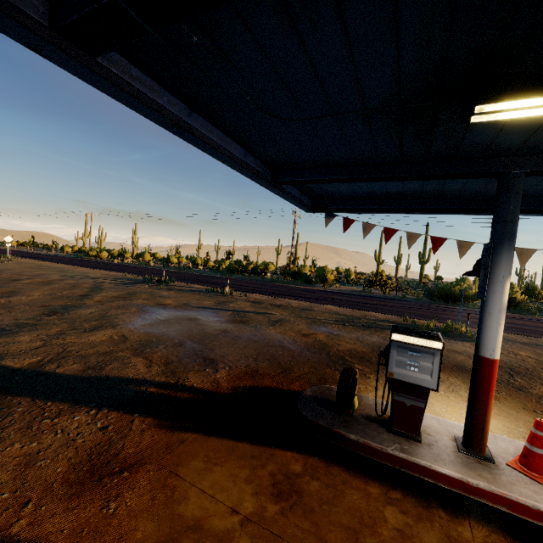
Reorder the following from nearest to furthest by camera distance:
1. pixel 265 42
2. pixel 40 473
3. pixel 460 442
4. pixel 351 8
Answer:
pixel 351 8 → pixel 265 42 → pixel 40 473 → pixel 460 442

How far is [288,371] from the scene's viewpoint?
256 inches

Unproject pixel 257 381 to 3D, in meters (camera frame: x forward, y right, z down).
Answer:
(5.86, -0.30, 2.37)

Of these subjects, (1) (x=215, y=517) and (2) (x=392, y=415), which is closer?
(1) (x=215, y=517)

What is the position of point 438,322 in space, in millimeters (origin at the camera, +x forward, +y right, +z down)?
(13297, 8165, 2514)

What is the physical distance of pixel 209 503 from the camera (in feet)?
9.43

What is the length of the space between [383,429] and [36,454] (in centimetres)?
467

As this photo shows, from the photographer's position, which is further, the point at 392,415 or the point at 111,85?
the point at 392,415

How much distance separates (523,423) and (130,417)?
694 cm

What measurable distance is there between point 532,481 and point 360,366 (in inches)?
148

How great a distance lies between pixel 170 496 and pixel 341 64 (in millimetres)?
4536

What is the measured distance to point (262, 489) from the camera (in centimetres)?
310

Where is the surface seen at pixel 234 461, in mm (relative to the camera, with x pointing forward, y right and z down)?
(3492, -475, 2439)

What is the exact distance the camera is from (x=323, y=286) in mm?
26984

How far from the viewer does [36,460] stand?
10.6 ft

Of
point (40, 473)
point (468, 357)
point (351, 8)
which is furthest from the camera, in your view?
point (468, 357)

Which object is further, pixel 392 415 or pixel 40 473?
pixel 392 415

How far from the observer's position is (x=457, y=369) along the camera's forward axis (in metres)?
7.39

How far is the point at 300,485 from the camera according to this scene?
321cm

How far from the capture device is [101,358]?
20.3 feet

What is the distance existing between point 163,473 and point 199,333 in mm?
5528

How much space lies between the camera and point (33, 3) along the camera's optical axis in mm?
1866

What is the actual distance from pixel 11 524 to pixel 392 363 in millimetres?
4563
